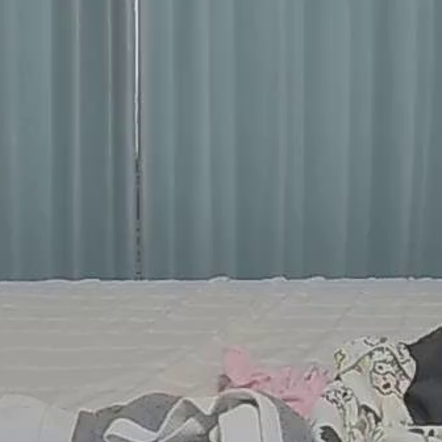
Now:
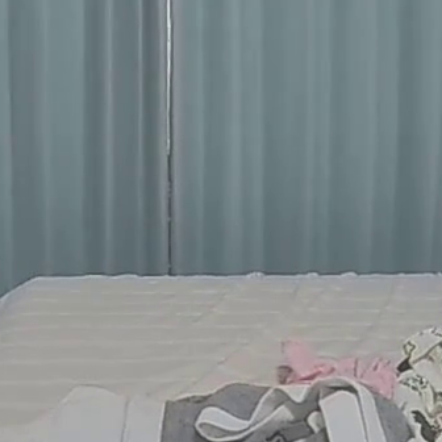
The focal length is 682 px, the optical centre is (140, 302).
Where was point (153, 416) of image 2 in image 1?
[65, 427]
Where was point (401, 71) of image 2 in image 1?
[377, 73]
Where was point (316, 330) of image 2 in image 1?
[267, 337]
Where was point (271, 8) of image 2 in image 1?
[242, 9]
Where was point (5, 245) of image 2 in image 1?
out of view
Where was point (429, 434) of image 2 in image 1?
out of view
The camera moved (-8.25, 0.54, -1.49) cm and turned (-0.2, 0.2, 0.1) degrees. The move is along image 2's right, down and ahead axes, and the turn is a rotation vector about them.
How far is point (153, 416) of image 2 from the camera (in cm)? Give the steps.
Same point in image 1: (65, 427)
Lens distortion: small
With the camera's turn undone = (65, 427) rotated by (0.2, -0.2, -0.1) degrees = (63, 425)
Disparity in x = 63 - 153 = -90 px
Pixels from centre = 63 - 140 = -77 px
Depth = (focal length · move right - pixels from centre · move ahead) / disparity = (682 · (-8.25) - (-77) · (-1.49)) / (-90) = (-5626.5 - 114.73) / (-90) = -5741.23 / (-90) = 63.8 cm
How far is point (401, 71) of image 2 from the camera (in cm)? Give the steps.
Same point in image 1: (377, 73)
Lens distortion: too large to triangulate
Depth by eye ≈ 170.8 cm
